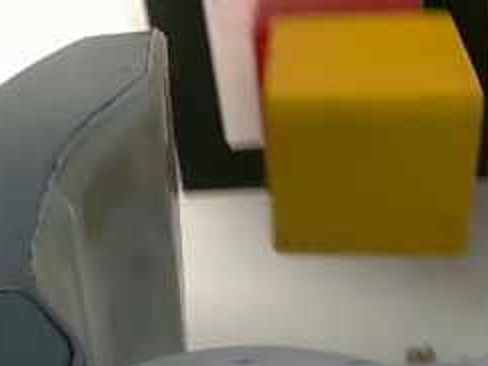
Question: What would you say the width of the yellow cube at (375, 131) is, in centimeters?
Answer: 4.2cm

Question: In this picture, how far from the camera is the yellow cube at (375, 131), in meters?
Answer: 0.158m

